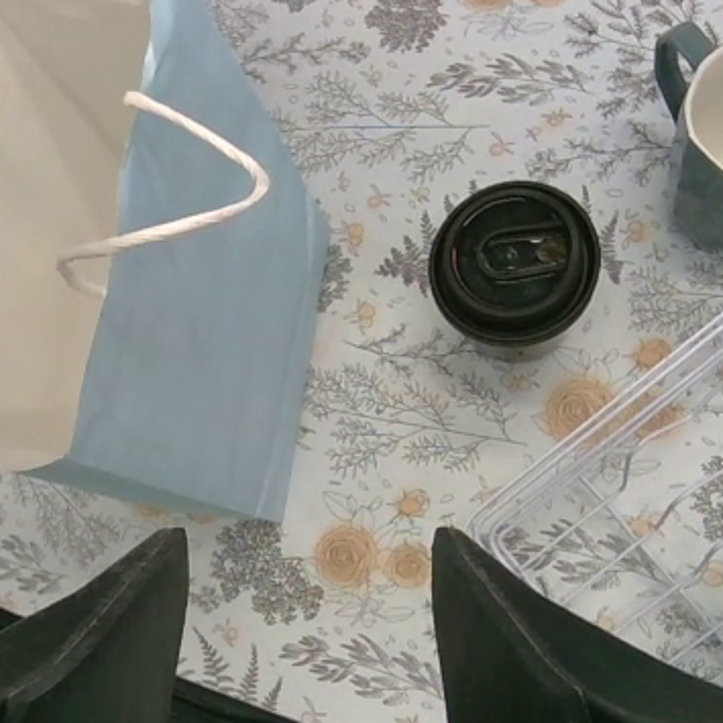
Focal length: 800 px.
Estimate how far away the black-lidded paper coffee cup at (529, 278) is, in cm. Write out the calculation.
Real span ≈ 8.6 cm
Endpoints: (458, 207), (573, 322)
Span in the image = √((573 - 458)² + (322 - 207)²) = 163 px
Distance = focal length · real span / span in the image = 800 · 8.6 / 163 = 42.2 cm
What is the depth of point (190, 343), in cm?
36.0
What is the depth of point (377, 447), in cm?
52.4
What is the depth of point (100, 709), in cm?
9.2
